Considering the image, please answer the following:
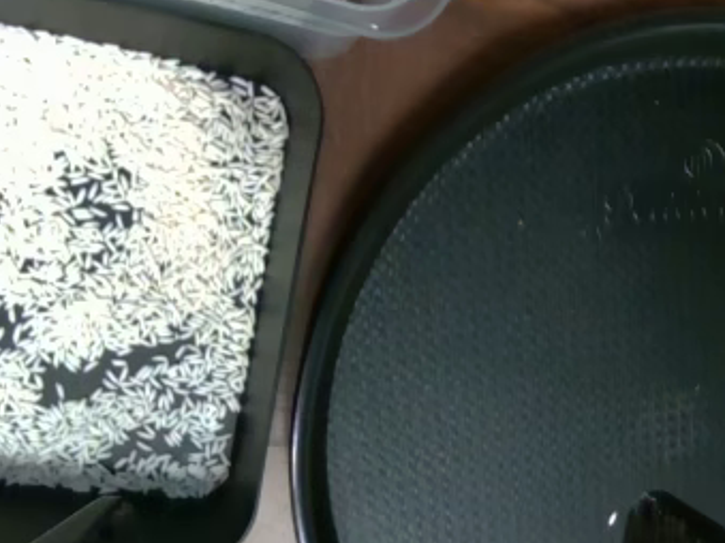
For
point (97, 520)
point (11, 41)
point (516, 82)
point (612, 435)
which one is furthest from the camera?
point (612, 435)

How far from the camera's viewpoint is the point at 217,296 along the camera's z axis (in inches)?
10.69

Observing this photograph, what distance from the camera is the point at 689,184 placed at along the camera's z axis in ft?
0.983

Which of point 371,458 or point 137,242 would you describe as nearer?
point 137,242

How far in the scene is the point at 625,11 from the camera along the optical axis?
0.956 feet

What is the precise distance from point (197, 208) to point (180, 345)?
0.053 metres

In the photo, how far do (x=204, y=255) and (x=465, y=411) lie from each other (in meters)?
0.126

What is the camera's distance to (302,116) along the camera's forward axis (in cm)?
26.7

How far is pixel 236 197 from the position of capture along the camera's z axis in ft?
0.879

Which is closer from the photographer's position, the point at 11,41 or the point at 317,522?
the point at 11,41

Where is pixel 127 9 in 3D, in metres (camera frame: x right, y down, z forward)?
(-0.082, -0.092, 0.248)

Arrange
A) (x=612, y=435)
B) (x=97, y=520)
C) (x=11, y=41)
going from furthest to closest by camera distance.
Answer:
(x=612, y=435) → (x=11, y=41) → (x=97, y=520)

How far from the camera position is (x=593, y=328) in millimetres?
300

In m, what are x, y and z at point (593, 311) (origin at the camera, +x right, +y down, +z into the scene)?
(0.101, 0.017, 0.299)

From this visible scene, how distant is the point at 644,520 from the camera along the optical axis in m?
0.091

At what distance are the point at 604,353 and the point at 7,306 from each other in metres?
0.242

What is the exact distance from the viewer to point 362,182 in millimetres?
281

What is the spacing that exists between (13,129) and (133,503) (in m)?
0.147

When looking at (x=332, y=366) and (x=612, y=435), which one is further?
(x=612, y=435)

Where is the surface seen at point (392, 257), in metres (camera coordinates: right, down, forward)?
(0.012, -0.005, 0.279)

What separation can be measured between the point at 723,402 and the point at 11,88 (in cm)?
32.5

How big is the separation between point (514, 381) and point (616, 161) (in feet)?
0.340

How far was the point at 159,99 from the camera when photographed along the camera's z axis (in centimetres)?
25.9
